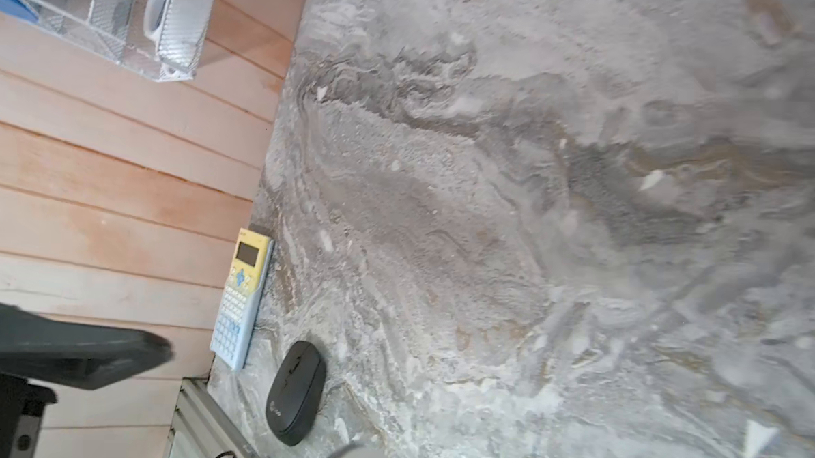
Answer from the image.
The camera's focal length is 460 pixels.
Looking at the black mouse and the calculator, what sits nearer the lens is the black mouse.
